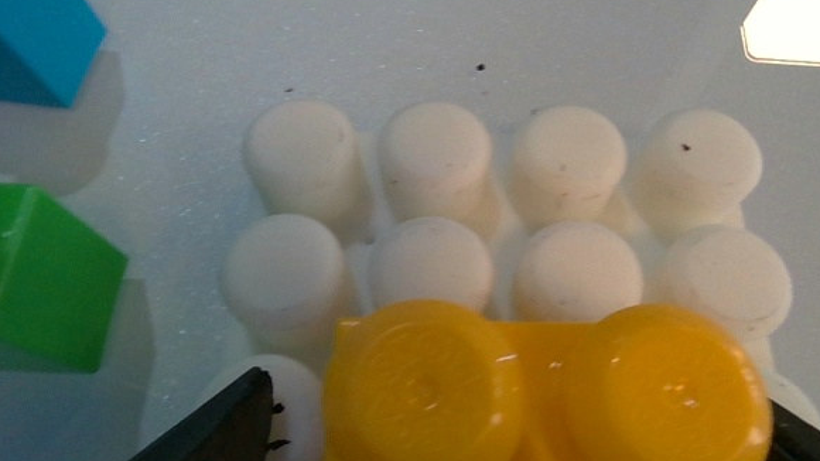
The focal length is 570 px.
end-effector offset to the green brick @ (44, 280): 90 mm left, 12 mm up and 22 mm forward
range to the yellow block from gripper tips: 17 mm
tool tip to the blue brick @ (37, 19): 155 mm
